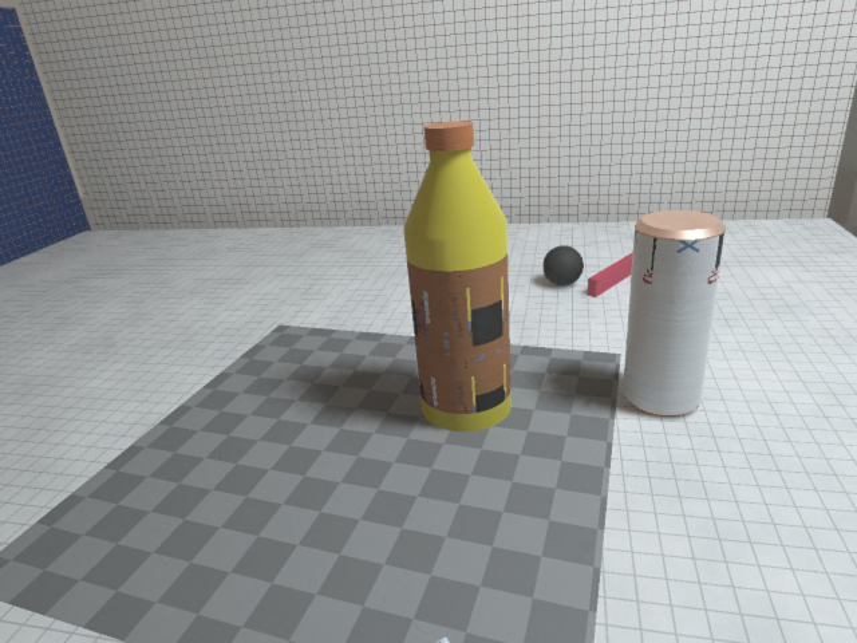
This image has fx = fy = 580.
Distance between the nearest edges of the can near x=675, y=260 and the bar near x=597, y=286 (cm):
15.9
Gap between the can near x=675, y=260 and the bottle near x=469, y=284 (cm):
8.1
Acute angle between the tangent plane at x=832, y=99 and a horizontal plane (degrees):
90
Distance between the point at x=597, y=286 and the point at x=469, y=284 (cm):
27.2
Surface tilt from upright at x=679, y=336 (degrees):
0
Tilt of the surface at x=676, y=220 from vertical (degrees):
90
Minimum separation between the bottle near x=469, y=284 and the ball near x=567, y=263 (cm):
19.3
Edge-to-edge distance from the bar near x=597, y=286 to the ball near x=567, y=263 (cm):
1.6
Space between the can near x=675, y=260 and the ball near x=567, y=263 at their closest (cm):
18.1
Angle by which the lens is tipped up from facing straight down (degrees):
64
